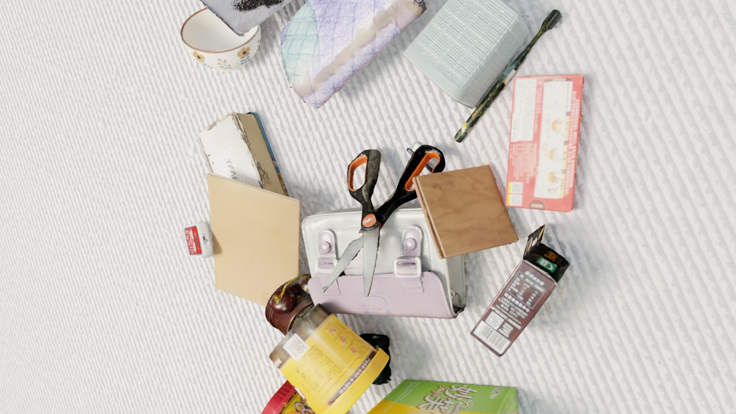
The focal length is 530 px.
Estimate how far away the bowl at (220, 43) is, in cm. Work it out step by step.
Opposite edges: (180, 28), (256, 52)
Real size across the line of sight ≈ 11.7 cm
Size in the image = √((256 - 180)² + (52 - 28)²) = 80 px
Distance from the camera = focal length · real size / size in the image = 530 · 11.7 / 80 = 77.5 cm
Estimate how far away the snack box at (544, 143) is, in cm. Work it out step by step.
Opposite edges: (551, 75), (540, 209)
Real size across the line of sight ≈ 15.5 cm
Size in the image = √((551 - 540)² + (209 - 75)²) = 134 px
Distance from the camera = focal length · real size / size in the image = 530 · 15.5 / 134 = 61.3 cm
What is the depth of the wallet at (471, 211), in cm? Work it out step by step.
Opposite edges: (449, 171), (478, 251)
Real size across the line of sight ≈ 9.9 cm
Size in the image = √((478 - 449)² + (251 - 171)²) = 85 px
Distance from the camera = focal length · real size / size in the image = 530 · 9.9 / 85 = 61.7 cm
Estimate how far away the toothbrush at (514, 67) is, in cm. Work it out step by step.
Opposite edges: (559, 10), (455, 141)
Real size across the line of sight ≈ 19.8 cm
Size in the image = √((559 - 455)² + (141 - 10)²) = 167 px
Distance from the camera = focal length · real size / size in the image = 530 · 19.8 / 167 = 62.8 cm
